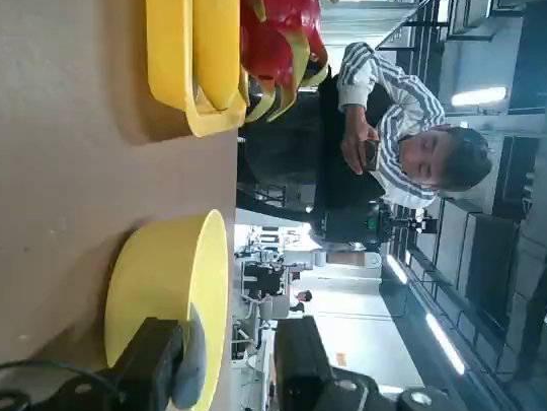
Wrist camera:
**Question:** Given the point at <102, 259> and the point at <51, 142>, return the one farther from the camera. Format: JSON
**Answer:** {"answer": "point at <102, 259>"}

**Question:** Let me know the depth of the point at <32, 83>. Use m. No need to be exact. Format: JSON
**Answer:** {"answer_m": 0.13}

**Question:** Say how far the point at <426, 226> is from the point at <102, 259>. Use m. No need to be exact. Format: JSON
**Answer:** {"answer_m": 2.23}

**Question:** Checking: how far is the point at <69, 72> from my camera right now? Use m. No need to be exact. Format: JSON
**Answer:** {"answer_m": 0.15}

